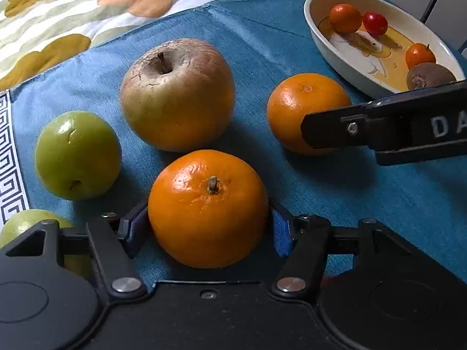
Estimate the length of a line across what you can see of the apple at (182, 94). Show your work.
Real size: about 6.9 cm
Edge pixels: (127, 122), (231, 71)
Size in pixels = sqrt((231 - 127)^2 + (122 - 71)^2) = 116 px
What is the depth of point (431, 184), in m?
0.170
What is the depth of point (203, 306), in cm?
5.6
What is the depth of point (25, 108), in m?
0.217
